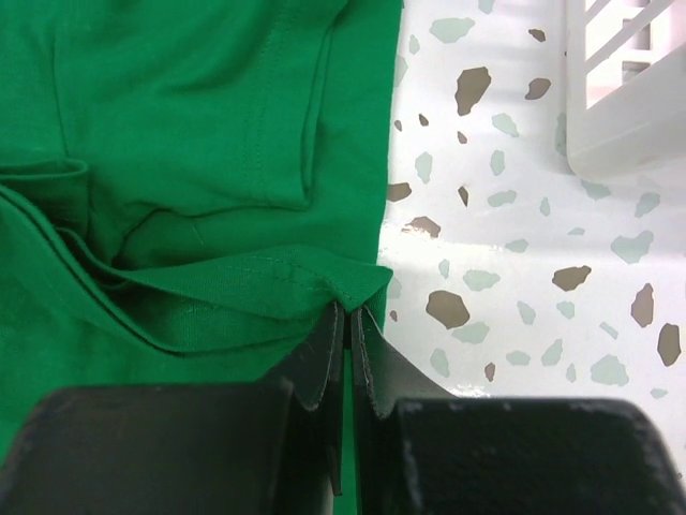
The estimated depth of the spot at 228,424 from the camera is 3.2 centimetres.
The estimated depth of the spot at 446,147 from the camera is 19.2 centimetres.
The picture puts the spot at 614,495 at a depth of 2.9 centimetres.
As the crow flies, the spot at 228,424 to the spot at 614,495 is 2.8 centimetres.
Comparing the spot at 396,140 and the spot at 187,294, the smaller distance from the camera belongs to the spot at 187,294.
